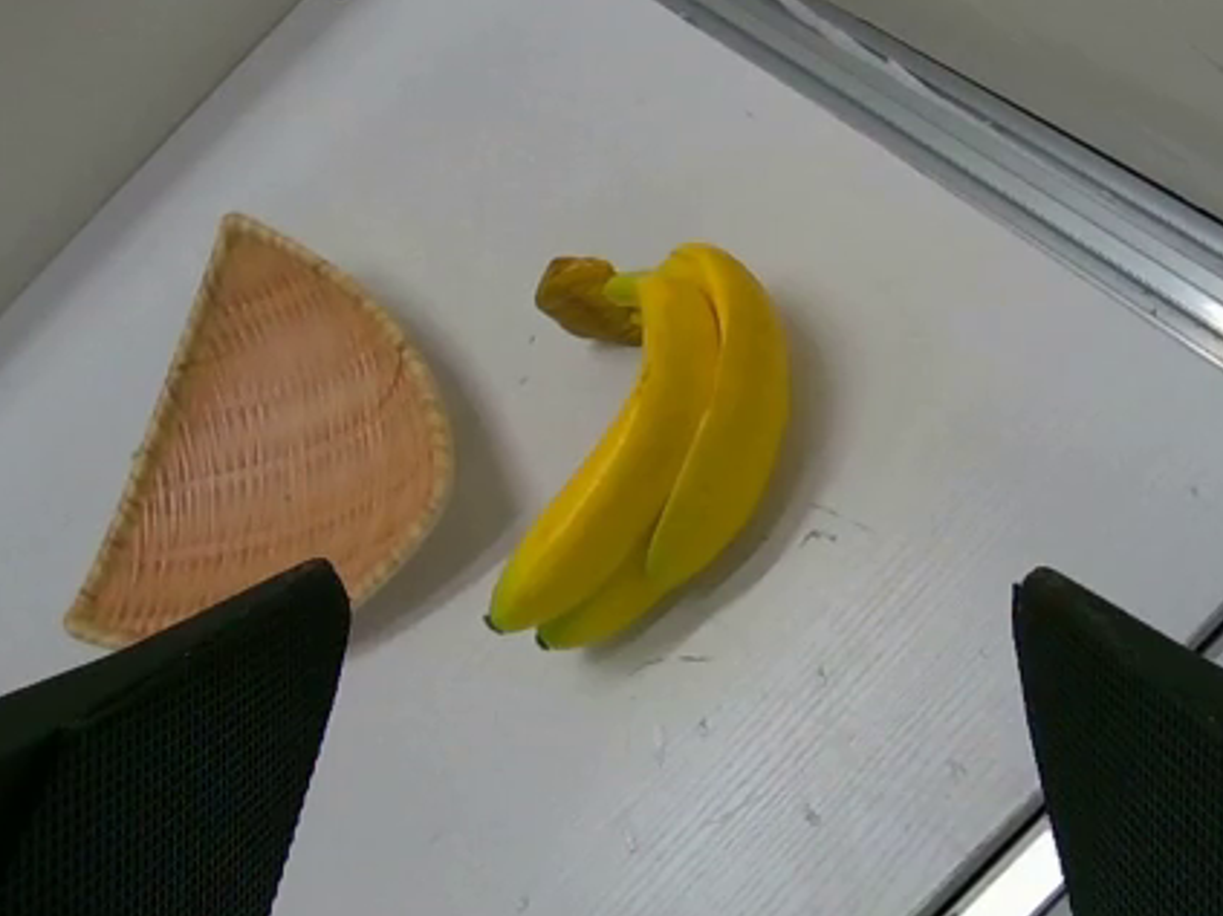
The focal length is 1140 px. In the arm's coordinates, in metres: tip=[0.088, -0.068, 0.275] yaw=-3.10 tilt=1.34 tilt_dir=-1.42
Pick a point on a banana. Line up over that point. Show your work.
Banana: pixel (611, 504)
Where the gripper would land: (1045, 824)
Error right in the image: about -0.133 m
Error up in the image: about 0.111 m
Image right, in the arm's axes = (cos(yaw), sin(yaw)) = (cos(-3.10), sin(-3.10)) = (-0.999, -0.042)
Image up, in the arm's axes = (-sin(yaw), cos(yaw)) = (0.042, -0.999)
Move = error right * image right + error up * image up = -0.133 * (-0.999, -0.042) + 0.111 * (0.042, -0.999) = (0.138, -0.105) m
Target = tip + move = (0.088, -0.068) + (0.138, -0.105) = (0.226, -0.173) m
Distance to move = sqrt(0.138^2 + (-0.105)^2) = 0.173 m
Already lined up (within 0.02 m)? 0.173 >= 0.02, so no
